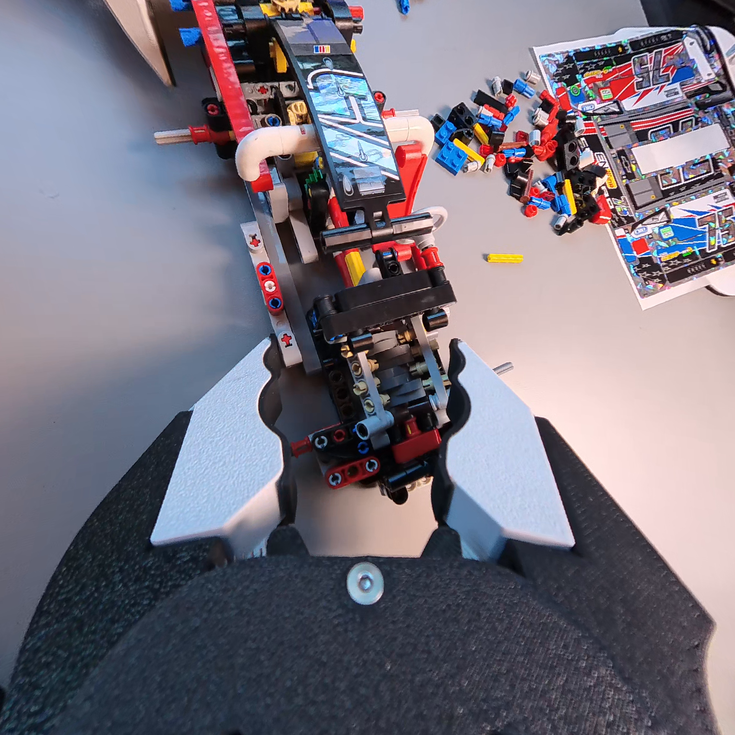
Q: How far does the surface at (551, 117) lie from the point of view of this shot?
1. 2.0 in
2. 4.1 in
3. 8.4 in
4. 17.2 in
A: 3
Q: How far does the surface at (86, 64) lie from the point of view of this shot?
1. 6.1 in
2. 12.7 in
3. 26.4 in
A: 1
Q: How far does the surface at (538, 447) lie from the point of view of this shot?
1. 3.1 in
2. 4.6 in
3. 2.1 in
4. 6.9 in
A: 1
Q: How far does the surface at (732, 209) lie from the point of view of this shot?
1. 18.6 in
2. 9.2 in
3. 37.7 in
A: 2
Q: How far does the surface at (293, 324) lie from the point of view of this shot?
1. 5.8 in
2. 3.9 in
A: 1
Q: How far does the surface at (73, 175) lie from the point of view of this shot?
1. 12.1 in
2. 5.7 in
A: 2
